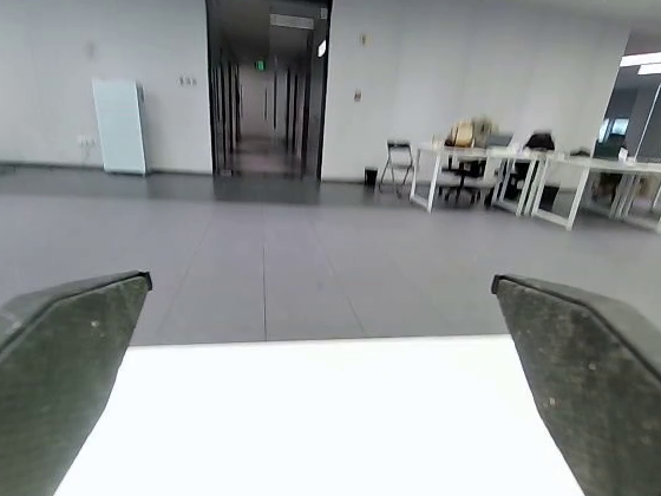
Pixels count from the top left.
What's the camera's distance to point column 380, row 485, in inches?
Looks like 10.9 in.
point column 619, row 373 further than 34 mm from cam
yes
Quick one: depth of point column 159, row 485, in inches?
Close to 10.4 in.
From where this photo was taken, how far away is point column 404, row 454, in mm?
The camera is 306 mm from point column 404, row 454.
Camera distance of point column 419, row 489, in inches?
Roughly 10.9 in from the viewpoint.
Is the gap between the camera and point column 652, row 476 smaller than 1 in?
no
